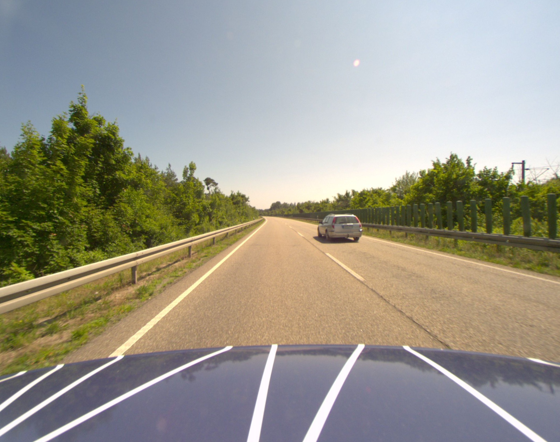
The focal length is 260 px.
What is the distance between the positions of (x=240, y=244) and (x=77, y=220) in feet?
26.4

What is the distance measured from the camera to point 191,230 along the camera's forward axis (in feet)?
70.0

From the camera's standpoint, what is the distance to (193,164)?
22.3 metres

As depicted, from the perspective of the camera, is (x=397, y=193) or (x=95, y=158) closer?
(x=95, y=158)

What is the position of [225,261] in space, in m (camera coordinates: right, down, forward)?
(-2.03, 1.49, 9.46)

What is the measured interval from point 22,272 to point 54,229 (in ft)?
4.62

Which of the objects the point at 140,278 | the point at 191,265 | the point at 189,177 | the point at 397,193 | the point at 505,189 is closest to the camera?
the point at 140,278

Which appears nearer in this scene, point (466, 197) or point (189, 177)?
point (466, 197)

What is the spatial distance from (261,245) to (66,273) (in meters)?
8.31

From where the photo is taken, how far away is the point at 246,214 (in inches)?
2498

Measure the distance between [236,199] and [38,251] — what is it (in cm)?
4208

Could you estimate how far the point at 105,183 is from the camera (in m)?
12.6

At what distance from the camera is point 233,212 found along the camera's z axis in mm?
40462

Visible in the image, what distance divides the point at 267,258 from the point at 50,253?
6.81 metres

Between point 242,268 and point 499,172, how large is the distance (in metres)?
19.4

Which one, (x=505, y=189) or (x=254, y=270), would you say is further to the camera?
(x=505, y=189)

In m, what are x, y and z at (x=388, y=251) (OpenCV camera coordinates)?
(4.51, 1.27, 10.78)

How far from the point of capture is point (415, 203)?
2389cm

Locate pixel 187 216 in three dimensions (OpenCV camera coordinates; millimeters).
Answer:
(-7567, -327, 20803)

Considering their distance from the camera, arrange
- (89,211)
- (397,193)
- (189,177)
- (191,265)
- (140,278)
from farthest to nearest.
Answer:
(397,193)
(189,177)
(89,211)
(191,265)
(140,278)

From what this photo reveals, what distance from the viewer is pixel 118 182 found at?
12.5 meters

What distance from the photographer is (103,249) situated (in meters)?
10.1

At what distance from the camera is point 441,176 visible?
19126mm
